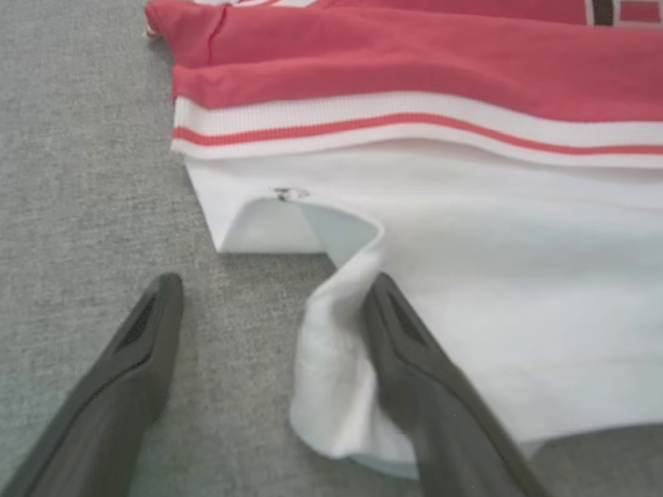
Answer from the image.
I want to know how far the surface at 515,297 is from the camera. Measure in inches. 4.1 in
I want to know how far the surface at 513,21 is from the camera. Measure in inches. 5.5 in
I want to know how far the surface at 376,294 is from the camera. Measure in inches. 3.8 in
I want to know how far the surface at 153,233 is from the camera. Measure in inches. 4.0 in
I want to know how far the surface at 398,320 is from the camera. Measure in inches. 3.6 in
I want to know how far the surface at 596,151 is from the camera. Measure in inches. 4.9 in
